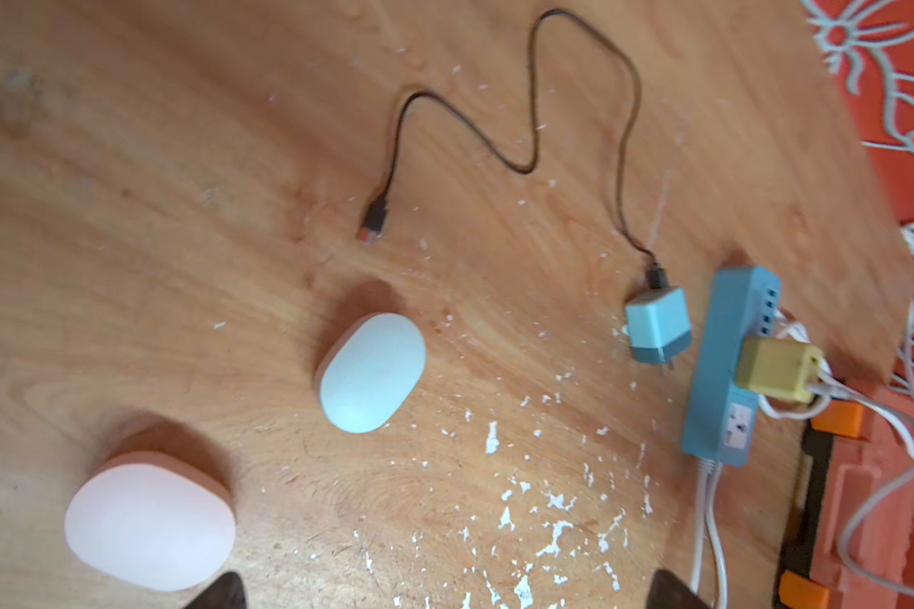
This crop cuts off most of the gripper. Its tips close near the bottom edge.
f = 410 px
sensor-to-pink case located at (149, 518) distance - 16.3 centimeters.
side offset from the gripper to the pale blue earbud case located at (371, 371) - 3.4 centimeters to the left.
sideways alignment to the pale blue adapter - 15.5 centimeters to the right.
the pink case located at (149, 518) offset left or right of the gripper - 11.6 centimeters to the left.
the power strip distance from fingertips - 34.9 centimeters.
tool tip to the pale blue earbud case located at (371, 371) along axis - 11.0 centimeters.
